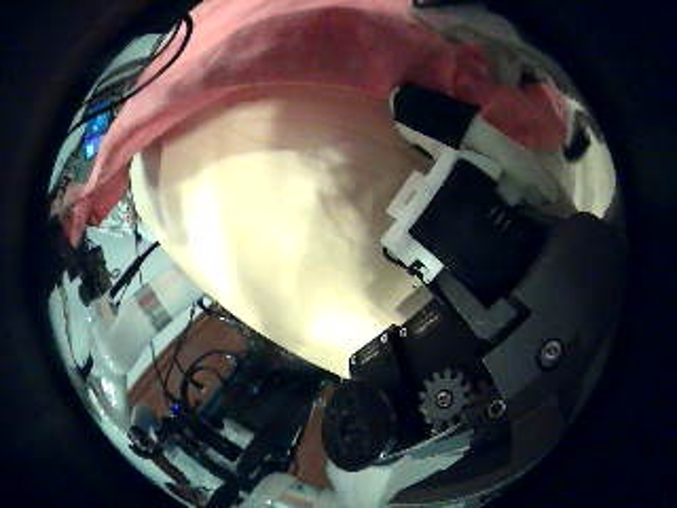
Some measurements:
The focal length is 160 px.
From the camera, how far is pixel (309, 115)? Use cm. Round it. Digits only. 6
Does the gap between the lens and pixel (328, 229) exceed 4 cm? yes
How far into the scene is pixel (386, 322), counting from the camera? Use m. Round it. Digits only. 0.10
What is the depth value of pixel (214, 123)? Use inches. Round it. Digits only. 3
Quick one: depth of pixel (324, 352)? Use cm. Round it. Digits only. 16
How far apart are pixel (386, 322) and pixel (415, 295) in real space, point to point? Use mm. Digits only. 33
